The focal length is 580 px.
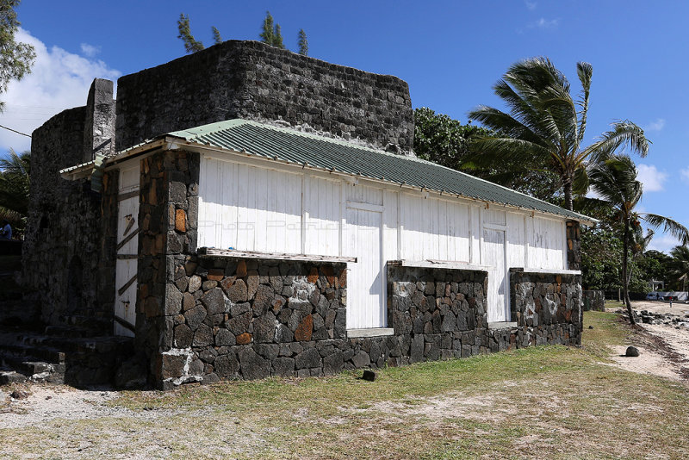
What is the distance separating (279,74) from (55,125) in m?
8.46

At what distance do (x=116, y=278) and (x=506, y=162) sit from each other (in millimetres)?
15064

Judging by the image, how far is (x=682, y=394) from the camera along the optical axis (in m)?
9.28

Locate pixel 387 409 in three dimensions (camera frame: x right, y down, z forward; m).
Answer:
(0.55, 2.32, 7.53)

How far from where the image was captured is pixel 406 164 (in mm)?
13430

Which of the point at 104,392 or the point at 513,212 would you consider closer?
the point at 104,392

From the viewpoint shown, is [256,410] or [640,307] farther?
[640,307]

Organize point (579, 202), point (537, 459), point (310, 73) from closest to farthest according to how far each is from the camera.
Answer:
point (537, 459)
point (310, 73)
point (579, 202)

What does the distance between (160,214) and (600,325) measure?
743 inches

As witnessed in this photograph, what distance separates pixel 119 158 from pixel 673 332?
864 inches

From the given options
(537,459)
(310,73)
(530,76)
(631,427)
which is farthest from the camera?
(530,76)

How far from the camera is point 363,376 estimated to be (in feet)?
32.1

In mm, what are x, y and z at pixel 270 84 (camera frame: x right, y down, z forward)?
(-1656, -3226, 12969)

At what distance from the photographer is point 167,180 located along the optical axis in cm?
816

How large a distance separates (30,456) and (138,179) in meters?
5.18

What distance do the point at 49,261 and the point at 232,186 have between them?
444 inches

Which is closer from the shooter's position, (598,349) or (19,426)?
(19,426)

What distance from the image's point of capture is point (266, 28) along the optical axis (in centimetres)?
3291

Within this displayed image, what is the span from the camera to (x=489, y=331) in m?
13.1

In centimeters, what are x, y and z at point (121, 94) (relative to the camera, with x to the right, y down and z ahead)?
(-540, -329, 1415)

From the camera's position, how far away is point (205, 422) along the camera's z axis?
6449 mm

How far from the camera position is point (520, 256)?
14242mm

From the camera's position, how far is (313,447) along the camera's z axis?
223 inches
